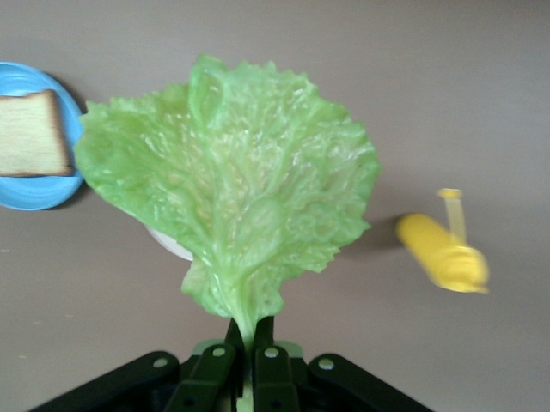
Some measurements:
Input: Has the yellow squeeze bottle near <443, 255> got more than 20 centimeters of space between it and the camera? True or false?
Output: True
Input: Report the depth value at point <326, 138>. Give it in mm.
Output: 113 millimeters from the camera.
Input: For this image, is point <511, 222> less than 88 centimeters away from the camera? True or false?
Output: True
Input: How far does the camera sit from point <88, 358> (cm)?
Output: 55.6 centimeters from the camera.
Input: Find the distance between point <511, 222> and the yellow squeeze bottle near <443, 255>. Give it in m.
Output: It comes to 0.203 meters.
